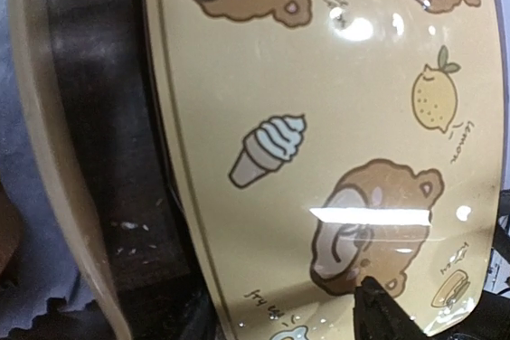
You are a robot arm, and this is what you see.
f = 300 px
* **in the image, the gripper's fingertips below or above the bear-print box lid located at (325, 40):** below
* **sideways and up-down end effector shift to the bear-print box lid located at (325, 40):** 0.010 m to the right and 0.078 m up
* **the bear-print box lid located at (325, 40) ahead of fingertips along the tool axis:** 0.015 m
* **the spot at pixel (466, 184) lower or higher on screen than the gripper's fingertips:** higher
